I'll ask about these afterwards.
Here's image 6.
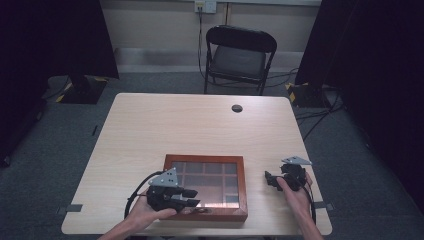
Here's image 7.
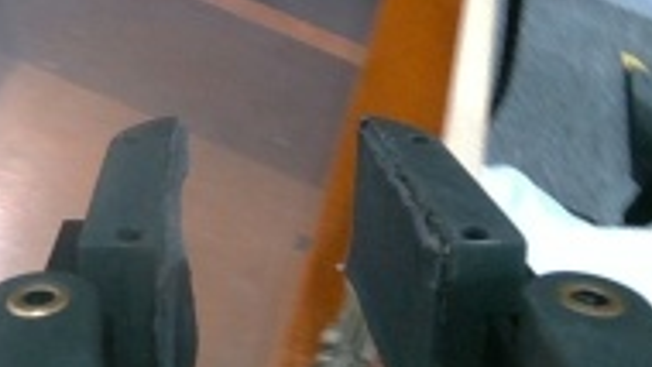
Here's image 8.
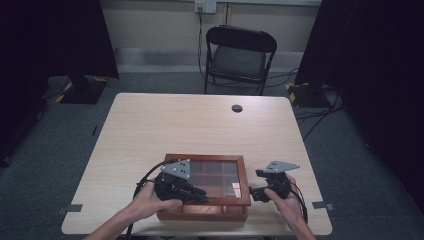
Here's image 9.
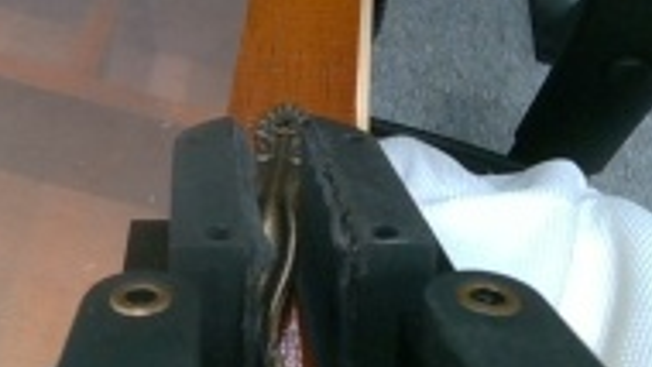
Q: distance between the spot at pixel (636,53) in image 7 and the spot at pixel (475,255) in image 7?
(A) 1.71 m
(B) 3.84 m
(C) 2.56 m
A

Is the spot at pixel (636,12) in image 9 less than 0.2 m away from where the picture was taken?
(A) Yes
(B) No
B

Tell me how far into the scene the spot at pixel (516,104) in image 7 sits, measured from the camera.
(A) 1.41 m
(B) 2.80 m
A

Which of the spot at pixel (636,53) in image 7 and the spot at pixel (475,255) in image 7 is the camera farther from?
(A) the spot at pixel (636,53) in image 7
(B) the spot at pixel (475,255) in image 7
A

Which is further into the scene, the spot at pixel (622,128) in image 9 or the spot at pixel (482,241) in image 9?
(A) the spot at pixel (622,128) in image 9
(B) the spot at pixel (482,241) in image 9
A

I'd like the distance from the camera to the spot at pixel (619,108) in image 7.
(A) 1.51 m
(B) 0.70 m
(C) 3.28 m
A

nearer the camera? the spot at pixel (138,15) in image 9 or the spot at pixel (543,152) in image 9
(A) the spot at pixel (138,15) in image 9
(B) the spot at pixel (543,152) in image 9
A

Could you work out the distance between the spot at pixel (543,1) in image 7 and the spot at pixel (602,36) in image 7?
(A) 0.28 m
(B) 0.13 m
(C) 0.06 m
B

